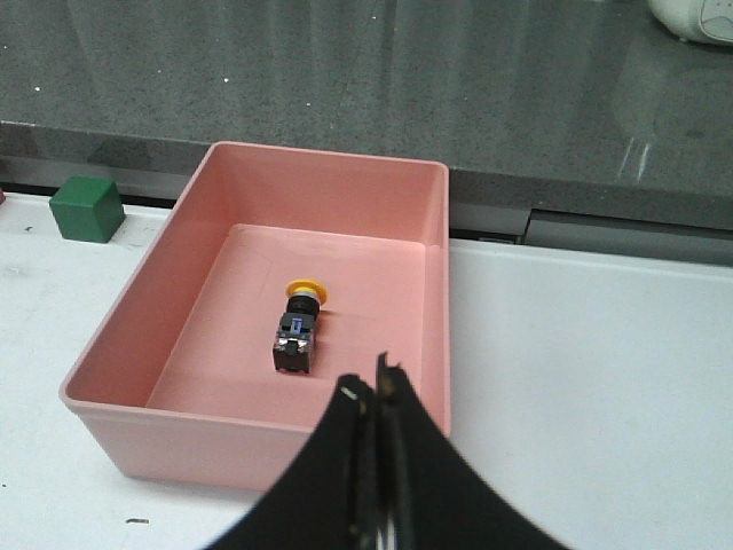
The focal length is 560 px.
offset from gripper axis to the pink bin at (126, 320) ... left 7 inches, down 4 inches
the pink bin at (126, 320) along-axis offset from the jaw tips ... 11 inches
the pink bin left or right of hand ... left
